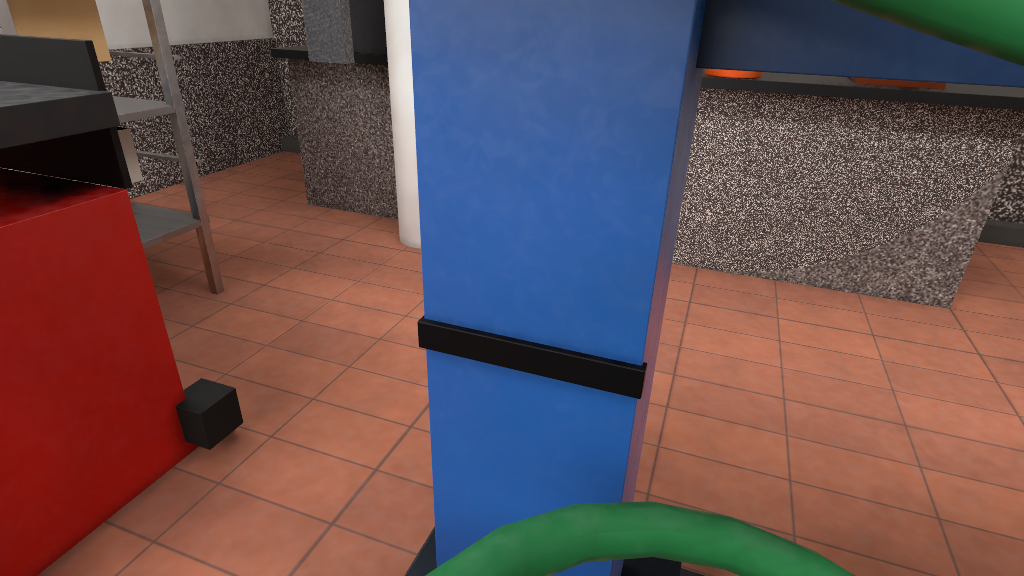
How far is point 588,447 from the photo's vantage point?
73.9 cm

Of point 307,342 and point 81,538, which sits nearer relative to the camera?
point 81,538

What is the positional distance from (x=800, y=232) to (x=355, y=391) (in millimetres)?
2291

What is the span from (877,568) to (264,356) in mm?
2160

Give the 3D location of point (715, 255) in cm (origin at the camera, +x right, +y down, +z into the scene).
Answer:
(110.3, -17.6, 314.3)

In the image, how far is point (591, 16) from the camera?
1.734 feet

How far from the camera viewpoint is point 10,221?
1.26 metres

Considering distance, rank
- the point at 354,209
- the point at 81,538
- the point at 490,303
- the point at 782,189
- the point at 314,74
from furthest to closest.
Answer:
the point at 354,209 > the point at 314,74 > the point at 782,189 > the point at 81,538 > the point at 490,303

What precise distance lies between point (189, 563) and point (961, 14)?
180.0cm

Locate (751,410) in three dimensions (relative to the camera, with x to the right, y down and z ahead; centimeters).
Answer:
(86.5, 44.2, 209.3)

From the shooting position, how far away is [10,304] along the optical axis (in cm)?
127.4

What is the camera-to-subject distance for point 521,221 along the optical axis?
64.0 centimetres

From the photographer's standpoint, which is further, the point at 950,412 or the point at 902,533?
the point at 950,412

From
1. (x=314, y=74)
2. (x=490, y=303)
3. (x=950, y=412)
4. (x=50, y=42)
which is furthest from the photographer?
(x=314, y=74)

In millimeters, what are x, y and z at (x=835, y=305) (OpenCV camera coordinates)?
(1587, 86, 2843)

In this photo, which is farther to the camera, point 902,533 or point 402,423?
point 402,423

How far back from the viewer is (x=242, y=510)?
1.64 metres

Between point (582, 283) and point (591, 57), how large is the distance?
0.23 m

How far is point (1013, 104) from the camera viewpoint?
7.775 ft

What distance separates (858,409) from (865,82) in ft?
4.88

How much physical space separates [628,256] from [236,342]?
7.279 ft

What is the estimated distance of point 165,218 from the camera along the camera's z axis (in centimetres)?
262.1

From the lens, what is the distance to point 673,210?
69.1 cm
